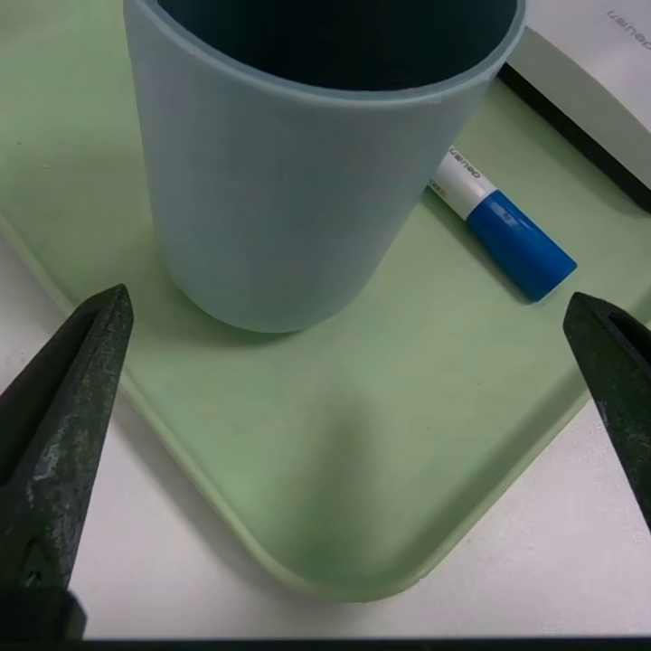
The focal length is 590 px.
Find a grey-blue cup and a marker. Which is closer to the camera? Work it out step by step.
Grey-blue cup: at (309, 96), depth: about 8.5 cm
Marker: at (531, 259), depth: about 19.4 cm
Compare the depths: 8.5 < 19.4
Closer: grey-blue cup
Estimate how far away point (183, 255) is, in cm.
14.9
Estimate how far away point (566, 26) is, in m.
0.217
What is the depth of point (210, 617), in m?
0.150
